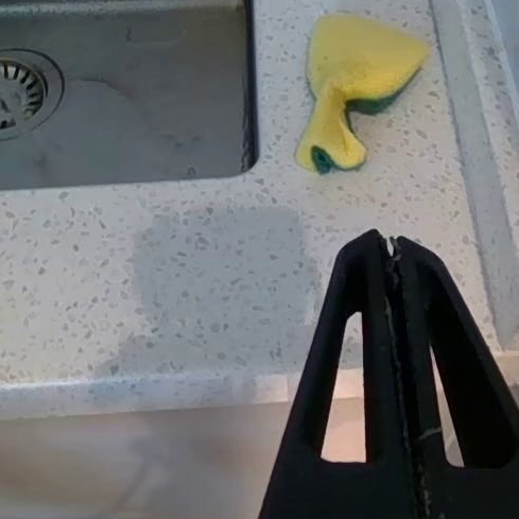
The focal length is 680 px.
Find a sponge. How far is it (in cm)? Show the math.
Position in the image: (366, 57)
Edge pixels: (319, 172), (377, 23)
Size in the image = sqrt((377 - 319)^2 + (172 - 23)^2) = 160 px
Physical size: about 8.0 cm
Distance from the camera = focal length * physical size / size in the image = 680 * 8.0 / 160 = 34.0 cm
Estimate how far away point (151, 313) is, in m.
0.299
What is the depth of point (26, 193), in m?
0.329
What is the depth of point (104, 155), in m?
0.585
